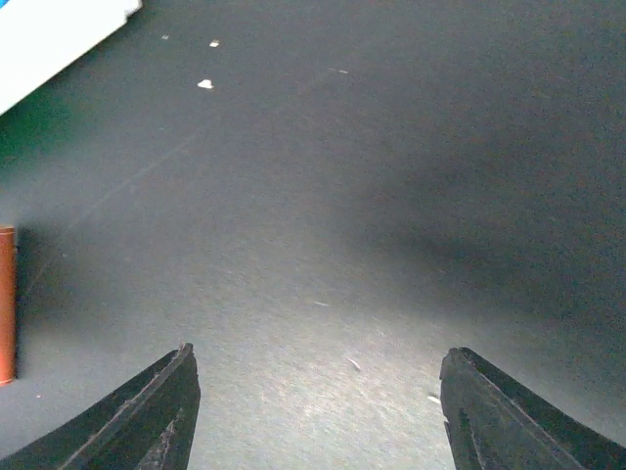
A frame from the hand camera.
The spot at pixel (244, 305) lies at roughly 16.9 cm from the camera.
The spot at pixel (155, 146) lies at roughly 19.1 cm from the camera.
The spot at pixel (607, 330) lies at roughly 11.0 cm from the camera.
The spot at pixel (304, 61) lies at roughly 15.2 cm from the camera.
